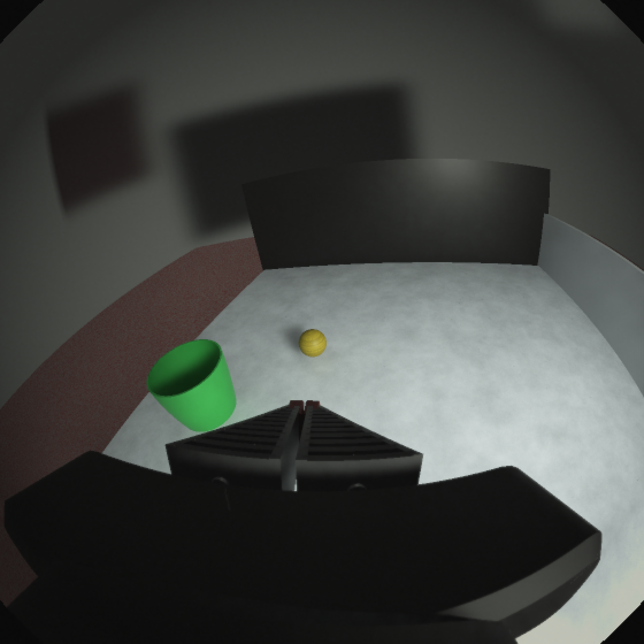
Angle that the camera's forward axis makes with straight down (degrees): 58
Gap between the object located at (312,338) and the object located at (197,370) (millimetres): 147
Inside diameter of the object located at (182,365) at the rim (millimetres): 142
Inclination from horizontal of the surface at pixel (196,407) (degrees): 83
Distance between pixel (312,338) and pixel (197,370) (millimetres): 242
